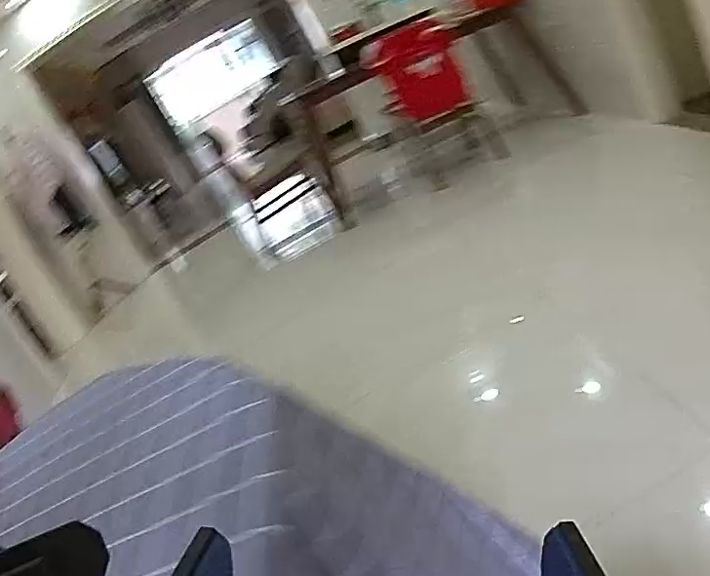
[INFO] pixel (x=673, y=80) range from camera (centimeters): 236
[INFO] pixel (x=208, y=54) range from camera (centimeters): 480
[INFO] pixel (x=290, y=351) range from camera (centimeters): 215
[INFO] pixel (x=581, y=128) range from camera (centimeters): 281
